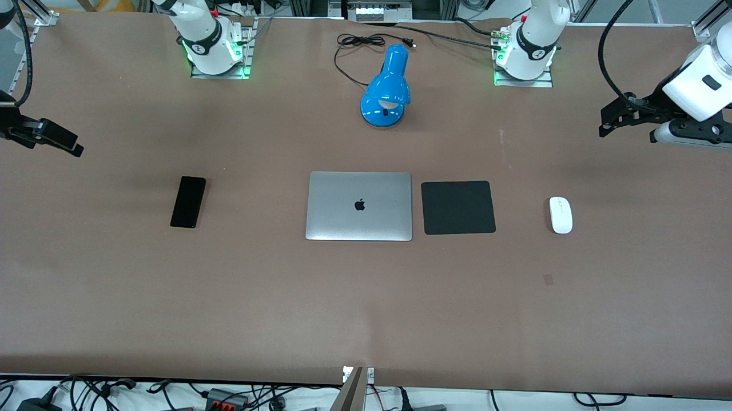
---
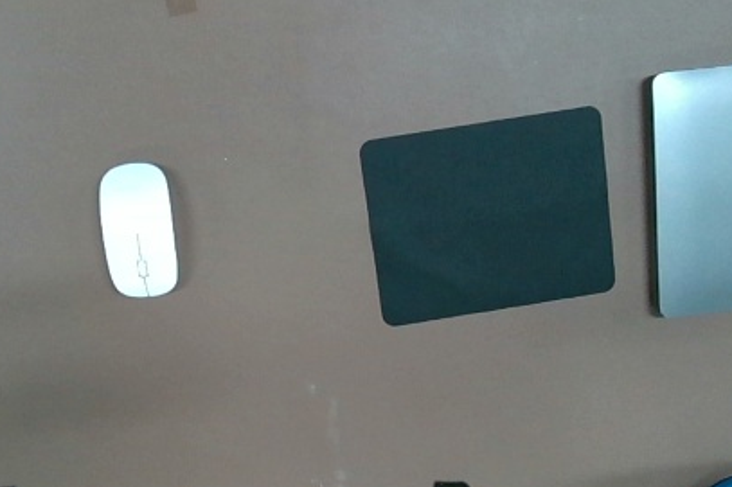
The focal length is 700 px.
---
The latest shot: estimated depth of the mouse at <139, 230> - 58.0 centimeters
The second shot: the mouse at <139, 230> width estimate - 6.2 centimeters
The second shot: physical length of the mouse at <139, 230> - 11.3 centimeters
